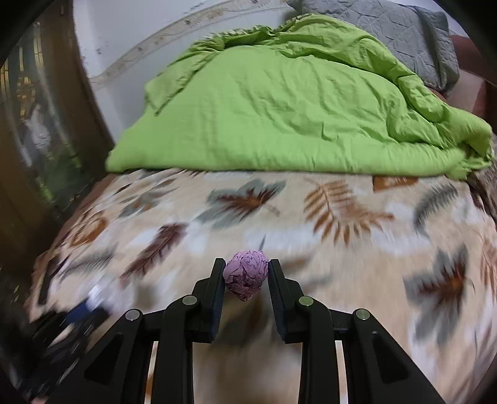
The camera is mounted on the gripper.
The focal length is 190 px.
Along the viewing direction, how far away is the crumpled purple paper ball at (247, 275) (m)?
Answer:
Roughly 0.11 m from the viewpoint.
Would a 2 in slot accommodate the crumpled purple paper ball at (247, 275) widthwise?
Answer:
yes
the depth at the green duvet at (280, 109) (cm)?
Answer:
39 cm.
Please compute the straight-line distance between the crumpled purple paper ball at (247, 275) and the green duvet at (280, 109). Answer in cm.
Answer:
41 cm
